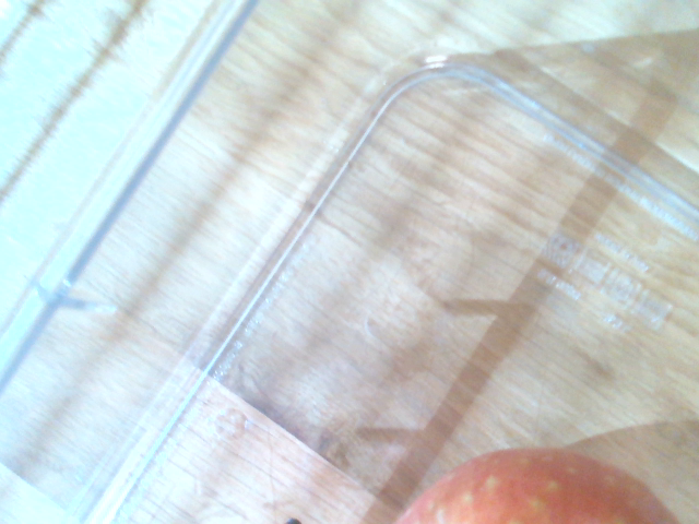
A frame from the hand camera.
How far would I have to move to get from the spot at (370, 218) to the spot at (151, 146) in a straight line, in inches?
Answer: 3.6
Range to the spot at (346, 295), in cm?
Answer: 26.4
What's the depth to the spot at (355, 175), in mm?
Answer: 264
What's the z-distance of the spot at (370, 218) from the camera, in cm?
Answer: 26.4
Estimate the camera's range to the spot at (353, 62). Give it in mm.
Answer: 264
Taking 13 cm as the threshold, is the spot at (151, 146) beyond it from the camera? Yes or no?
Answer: Yes
